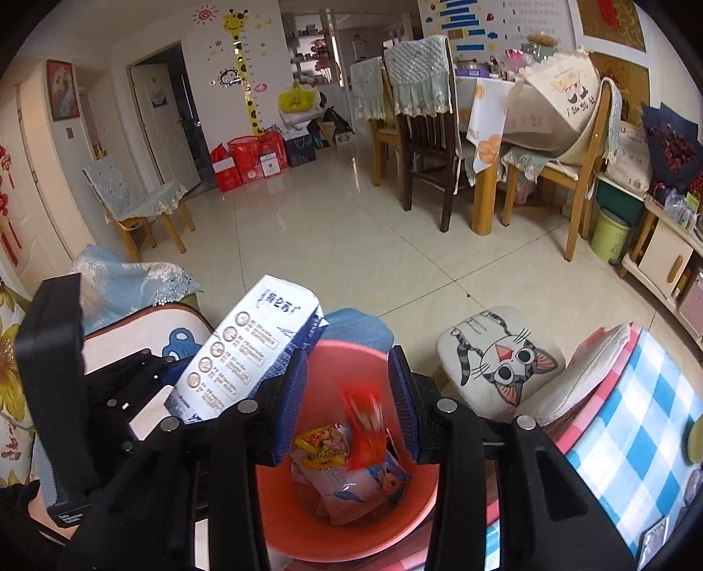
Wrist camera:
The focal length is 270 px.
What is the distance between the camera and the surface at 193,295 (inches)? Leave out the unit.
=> 25.2
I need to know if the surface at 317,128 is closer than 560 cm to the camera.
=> yes
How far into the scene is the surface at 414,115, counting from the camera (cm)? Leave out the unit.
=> 97.6
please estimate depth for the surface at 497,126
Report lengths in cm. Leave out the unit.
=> 85.3
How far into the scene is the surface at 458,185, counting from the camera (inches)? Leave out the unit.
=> 45.8
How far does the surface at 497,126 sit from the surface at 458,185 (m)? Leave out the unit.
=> 0.370
